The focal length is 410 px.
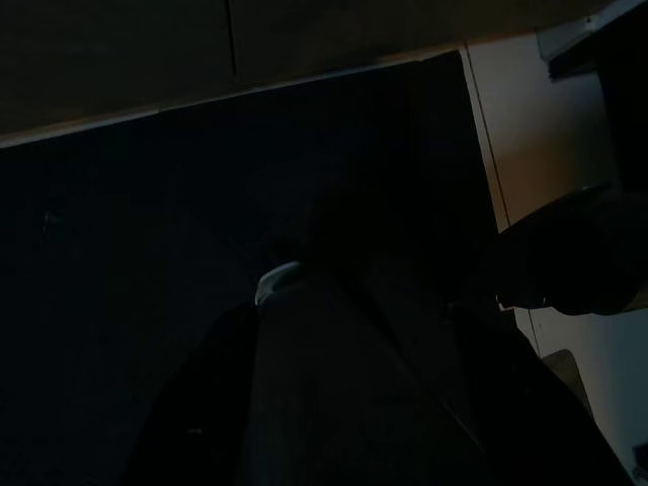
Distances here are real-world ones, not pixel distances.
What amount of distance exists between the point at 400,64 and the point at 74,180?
20.28 inches

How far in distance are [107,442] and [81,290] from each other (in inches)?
8.83

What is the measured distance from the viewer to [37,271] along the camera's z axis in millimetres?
583

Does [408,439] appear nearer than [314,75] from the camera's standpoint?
Yes

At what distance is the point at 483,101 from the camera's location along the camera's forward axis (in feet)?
2.198

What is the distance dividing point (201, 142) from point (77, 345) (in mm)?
346

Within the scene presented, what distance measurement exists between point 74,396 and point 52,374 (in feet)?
0.147

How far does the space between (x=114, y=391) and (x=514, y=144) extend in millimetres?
734

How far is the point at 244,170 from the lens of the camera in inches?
24.39

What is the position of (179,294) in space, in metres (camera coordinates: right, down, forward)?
(-0.217, 0.076, 0.610)

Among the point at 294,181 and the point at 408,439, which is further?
the point at 294,181

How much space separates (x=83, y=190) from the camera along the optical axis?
0.591 m

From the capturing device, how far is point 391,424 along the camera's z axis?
0.100 metres

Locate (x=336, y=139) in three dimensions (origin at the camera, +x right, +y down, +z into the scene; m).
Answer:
(0.016, -0.159, 0.632)

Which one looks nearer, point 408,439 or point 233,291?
point 408,439

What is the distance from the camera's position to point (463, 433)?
9.6 centimetres

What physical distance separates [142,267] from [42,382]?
0.696 ft

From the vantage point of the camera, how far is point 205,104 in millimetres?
605

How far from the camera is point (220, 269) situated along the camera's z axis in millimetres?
611

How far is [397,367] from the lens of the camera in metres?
0.122

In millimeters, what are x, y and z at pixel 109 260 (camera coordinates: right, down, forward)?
(-315, 26, 599)
